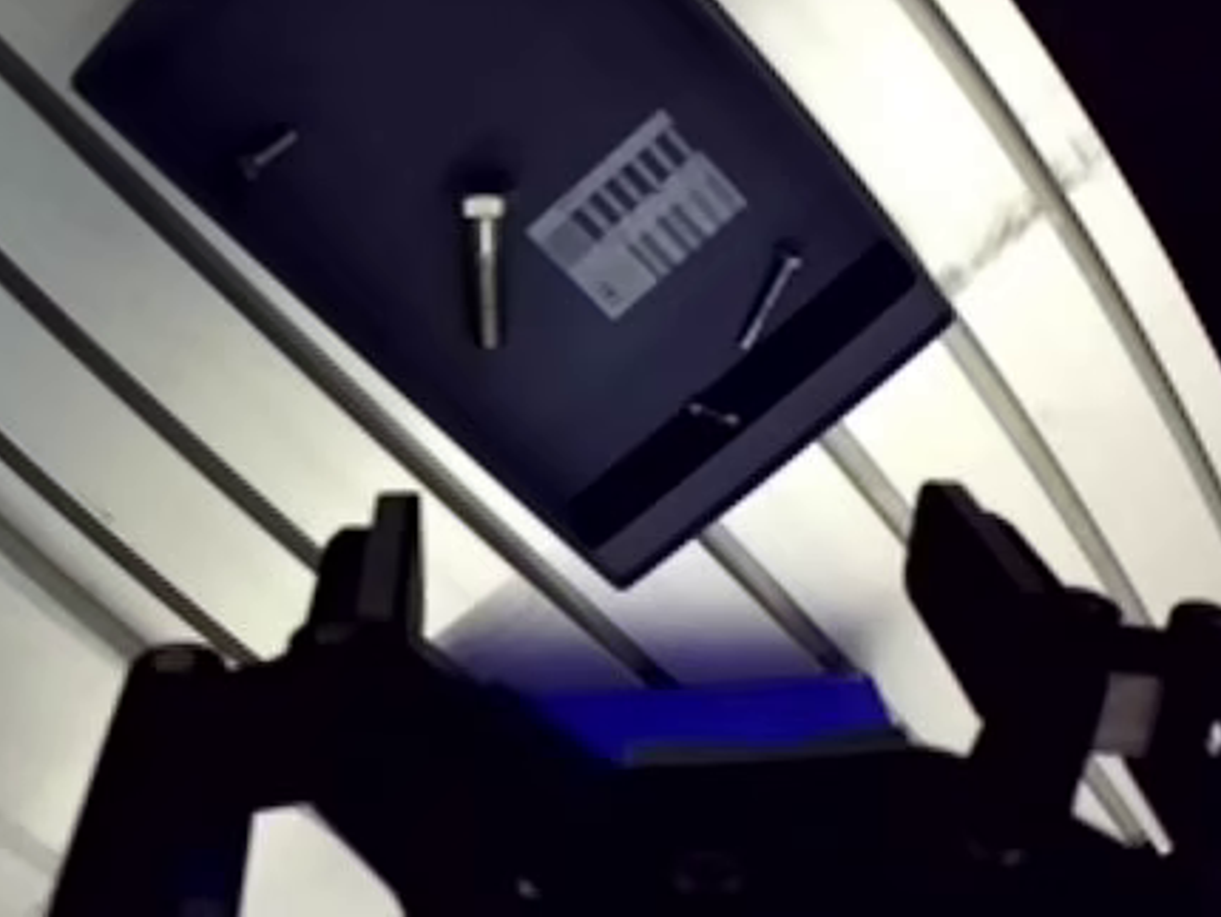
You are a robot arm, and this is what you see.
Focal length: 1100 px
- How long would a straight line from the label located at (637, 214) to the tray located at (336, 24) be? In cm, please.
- Approx. 9.6 cm
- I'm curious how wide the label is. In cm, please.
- Approx. 5.1 cm
